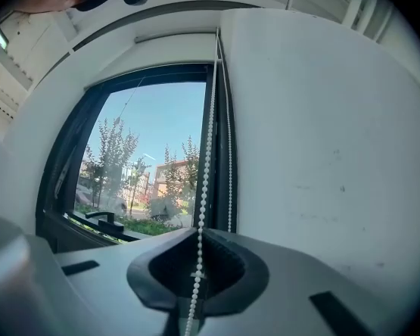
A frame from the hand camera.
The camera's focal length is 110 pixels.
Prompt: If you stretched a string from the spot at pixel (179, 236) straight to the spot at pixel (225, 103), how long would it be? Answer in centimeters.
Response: 32.3 centimetres

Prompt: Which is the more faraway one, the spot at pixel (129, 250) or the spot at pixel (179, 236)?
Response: the spot at pixel (179, 236)

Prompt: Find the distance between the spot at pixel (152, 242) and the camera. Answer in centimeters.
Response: 6.3 centimetres

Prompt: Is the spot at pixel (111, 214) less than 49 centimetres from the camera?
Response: yes

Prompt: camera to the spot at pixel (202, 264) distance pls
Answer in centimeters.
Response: 8.9 centimetres

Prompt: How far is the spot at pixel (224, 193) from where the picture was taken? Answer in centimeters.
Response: 21.0 centimetres

